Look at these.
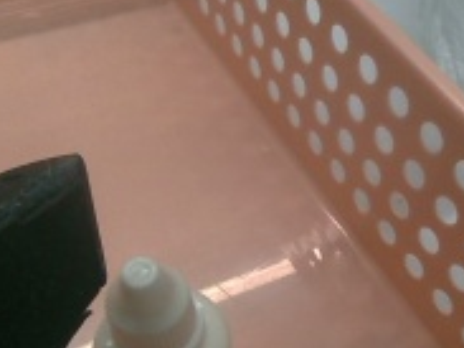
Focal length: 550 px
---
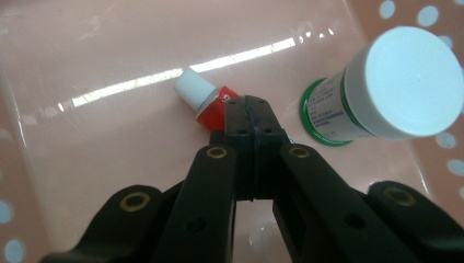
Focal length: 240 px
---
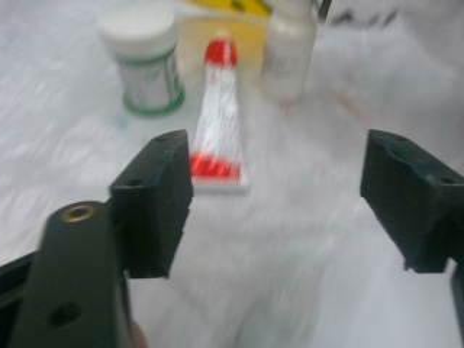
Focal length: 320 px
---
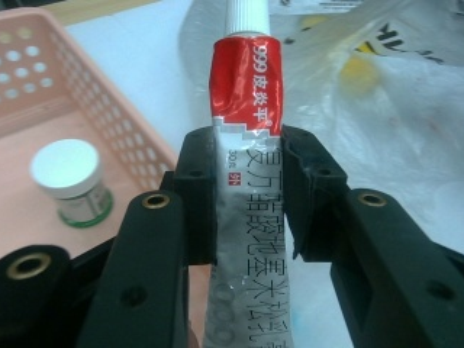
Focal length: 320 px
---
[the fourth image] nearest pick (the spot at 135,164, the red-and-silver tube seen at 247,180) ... The red-and-silver tube seen at 247,180.
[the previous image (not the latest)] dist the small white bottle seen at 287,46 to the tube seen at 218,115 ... 5.7 cm.
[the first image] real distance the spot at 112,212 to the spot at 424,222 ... 11.2 cm.
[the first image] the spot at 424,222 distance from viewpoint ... 15.9 cm.
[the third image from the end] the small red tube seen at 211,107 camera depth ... 10.3 cm.
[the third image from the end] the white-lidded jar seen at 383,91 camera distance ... 8.0 cm.
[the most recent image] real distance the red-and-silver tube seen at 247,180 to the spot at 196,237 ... 2.4 cm.
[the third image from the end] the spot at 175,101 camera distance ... 12.3 cm.
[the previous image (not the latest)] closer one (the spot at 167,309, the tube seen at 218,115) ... The spot at 167,309.
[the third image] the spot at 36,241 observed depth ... 15.2 cm.
